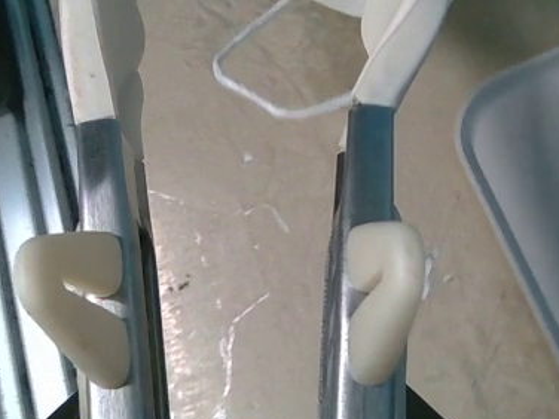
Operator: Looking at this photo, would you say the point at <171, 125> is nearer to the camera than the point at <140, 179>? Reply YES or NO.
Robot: NO
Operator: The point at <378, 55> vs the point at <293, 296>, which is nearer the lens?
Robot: point at <378, 55>
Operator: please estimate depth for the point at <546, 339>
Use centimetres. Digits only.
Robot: 26.4
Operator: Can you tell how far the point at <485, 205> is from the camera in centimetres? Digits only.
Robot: 27.8
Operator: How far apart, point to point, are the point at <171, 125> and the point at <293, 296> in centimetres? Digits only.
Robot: 11.8
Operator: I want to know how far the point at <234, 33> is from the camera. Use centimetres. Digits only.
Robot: 33.2
